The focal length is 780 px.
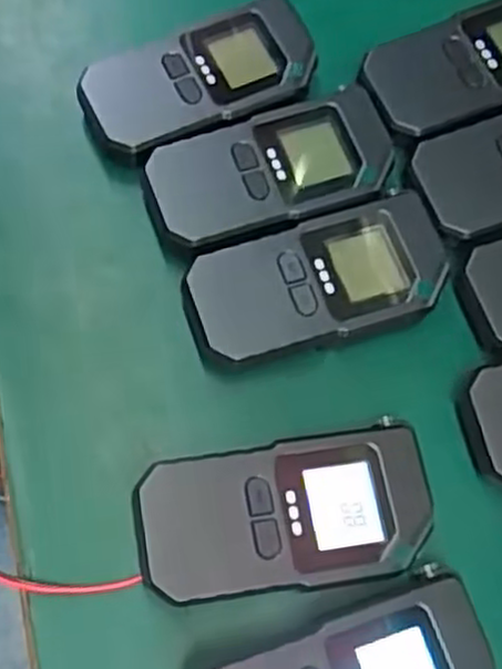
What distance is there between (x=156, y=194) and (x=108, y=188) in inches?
1.38

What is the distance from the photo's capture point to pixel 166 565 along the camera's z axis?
0.290 metres

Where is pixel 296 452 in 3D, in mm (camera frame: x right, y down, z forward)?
(18, 47, 316)

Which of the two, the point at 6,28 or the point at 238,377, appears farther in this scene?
the point at 6,28

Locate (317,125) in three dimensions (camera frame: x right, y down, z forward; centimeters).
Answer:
(3.1, -9.9, 37.2)

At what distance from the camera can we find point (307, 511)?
309mm

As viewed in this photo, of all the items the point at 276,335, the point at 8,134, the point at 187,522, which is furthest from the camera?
the point at 8,134

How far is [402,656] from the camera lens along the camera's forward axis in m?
0.297

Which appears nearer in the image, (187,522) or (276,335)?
(187,522)

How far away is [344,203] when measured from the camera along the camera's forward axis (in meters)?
0.360

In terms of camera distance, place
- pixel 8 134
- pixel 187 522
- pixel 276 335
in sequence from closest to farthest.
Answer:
pixel 187 522 → pixel 276 335 → pixel 8 134

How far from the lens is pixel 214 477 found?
0.305 m

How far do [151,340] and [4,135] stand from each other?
12.7 cm

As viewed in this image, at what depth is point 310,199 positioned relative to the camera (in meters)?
0.358

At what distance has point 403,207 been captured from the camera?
14.29 inches

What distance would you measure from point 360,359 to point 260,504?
0.285 feet

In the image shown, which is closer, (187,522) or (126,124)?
(187,522)

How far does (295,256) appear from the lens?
347mm

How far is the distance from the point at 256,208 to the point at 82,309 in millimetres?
91

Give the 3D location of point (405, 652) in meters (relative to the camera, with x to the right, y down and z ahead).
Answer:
(0.057, 0.119, 0.298)

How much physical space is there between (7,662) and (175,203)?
0.941 feet

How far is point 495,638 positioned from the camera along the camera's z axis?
347 millimetres

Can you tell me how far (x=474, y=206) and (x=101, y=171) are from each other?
0.580 ft
